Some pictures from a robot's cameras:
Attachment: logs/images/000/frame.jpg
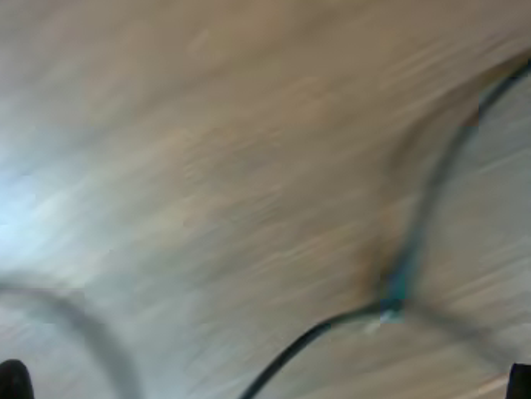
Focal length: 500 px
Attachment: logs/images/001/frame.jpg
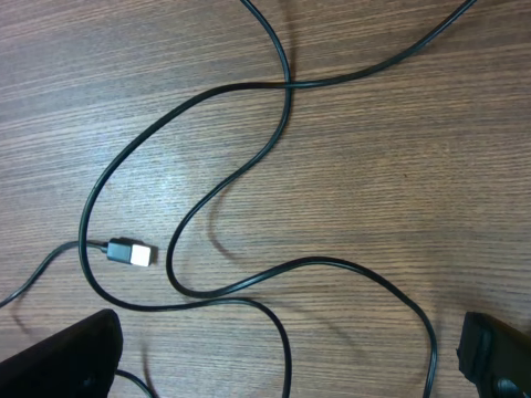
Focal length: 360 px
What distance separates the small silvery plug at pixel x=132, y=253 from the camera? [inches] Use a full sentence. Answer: From the lens, the small silvery plug at pixel x=132, y=253 is about 9.5 in away.
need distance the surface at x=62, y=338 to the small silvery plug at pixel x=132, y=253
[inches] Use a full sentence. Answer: distance from the surface at x=62, y=338 to the small silvery plug at pixel x=132, y=253 is roughly 6.7 in
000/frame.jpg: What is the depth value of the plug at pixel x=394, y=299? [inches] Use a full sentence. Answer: The distance from the camera to the plug at pixel x=394, y=299 is 8.2 in.
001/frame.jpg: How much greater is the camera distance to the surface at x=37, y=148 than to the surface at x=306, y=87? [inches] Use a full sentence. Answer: The camera's distance to the surface at x=37, y=148 is greater than its distance to the surface at x=306, y=87 by 2.4 in.
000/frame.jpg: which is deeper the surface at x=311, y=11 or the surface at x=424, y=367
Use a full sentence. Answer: Between the surface at x=424, y=367 and the surface at x=311, y=11, the one that lies farther from the camera is the surface at x=424, y=367.
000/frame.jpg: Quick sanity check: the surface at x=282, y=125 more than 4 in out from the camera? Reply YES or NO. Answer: YES
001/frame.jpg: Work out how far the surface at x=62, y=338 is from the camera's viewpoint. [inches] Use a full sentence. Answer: The range from the camera to the surface at x=62, y=338 is 3.0 in.
